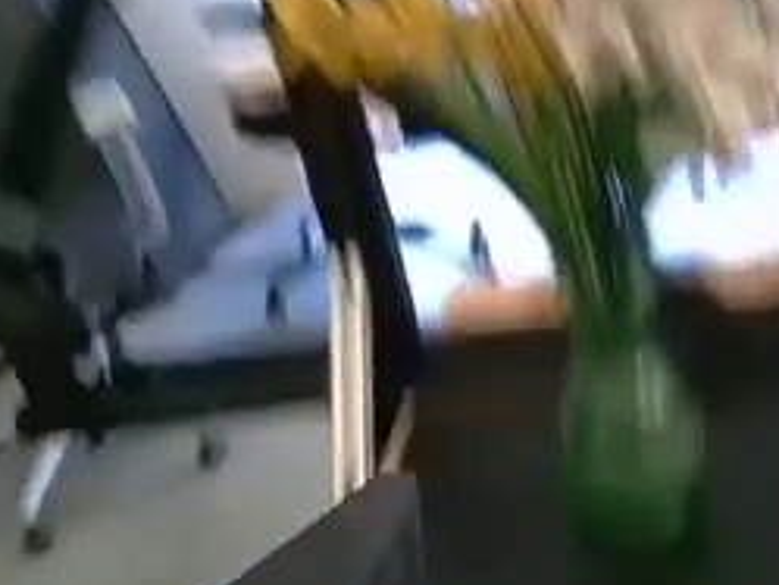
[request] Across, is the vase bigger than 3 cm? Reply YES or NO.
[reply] YES
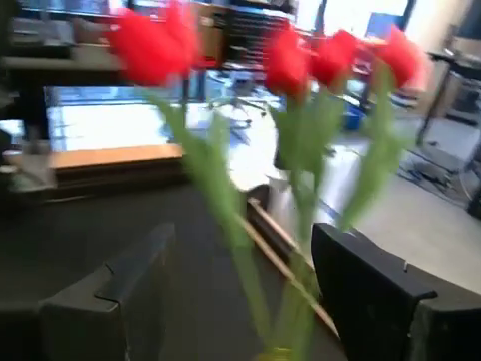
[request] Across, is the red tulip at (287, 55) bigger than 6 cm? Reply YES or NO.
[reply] NO
